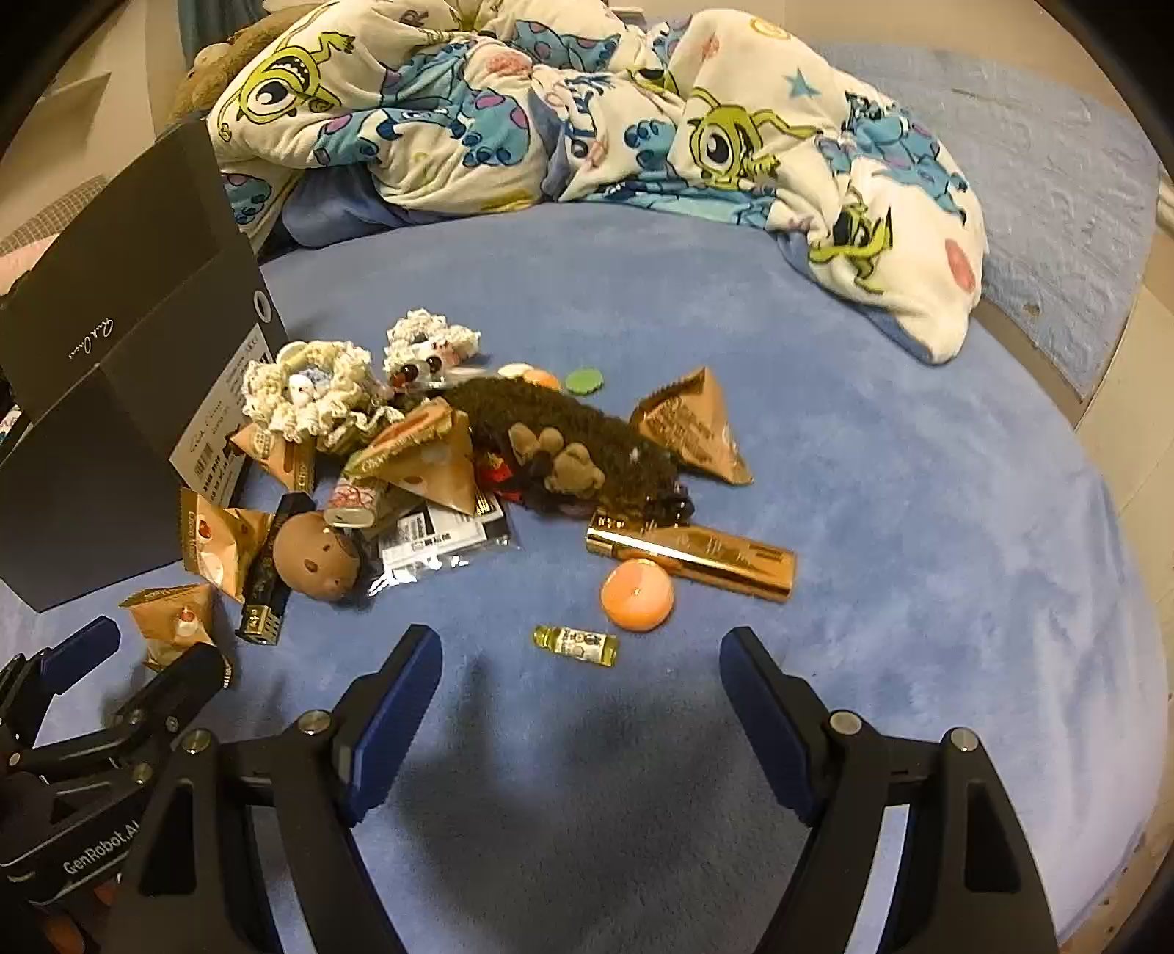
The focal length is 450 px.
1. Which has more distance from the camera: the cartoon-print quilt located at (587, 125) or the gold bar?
cartoon-print quilt
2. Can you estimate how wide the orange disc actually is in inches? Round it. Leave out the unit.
1
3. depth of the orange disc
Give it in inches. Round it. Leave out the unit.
6
